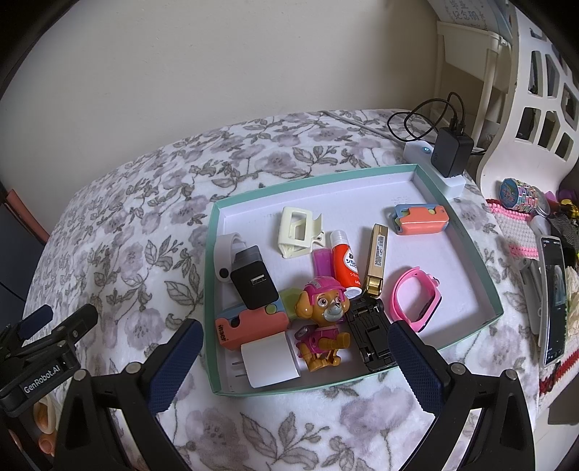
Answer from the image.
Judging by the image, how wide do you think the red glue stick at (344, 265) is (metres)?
Maybe 0.021 m.
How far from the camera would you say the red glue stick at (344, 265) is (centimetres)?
It's roughly 20.7 cm from the lens.
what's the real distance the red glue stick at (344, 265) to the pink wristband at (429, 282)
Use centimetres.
approx 9.1 cm
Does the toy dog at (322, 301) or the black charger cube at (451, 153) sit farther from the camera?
The farther one is the black charger cube.
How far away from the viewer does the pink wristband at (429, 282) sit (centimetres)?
It's 19.5 cm away.
